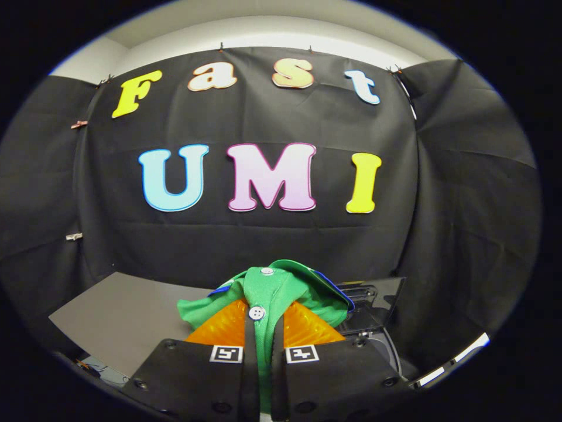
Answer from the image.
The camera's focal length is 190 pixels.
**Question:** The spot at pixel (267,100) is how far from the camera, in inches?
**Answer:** 27.8

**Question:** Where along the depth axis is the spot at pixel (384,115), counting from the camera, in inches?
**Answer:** 30.2

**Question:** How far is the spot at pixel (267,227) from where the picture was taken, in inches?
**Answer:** 31.4

